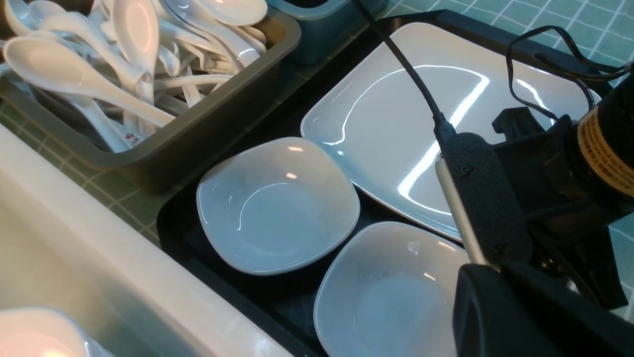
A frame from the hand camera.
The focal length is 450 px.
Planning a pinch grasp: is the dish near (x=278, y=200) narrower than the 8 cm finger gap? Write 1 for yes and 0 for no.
0

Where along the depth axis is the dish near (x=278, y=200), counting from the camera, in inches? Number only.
15.7

